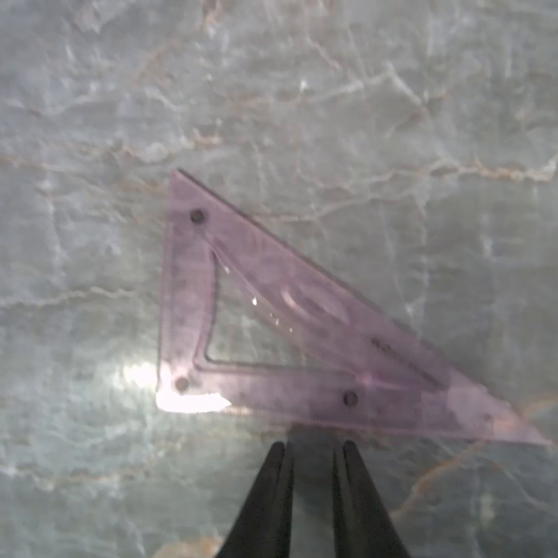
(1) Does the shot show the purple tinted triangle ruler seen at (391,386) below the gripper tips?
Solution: no
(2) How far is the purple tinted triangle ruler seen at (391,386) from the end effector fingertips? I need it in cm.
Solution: 3.3
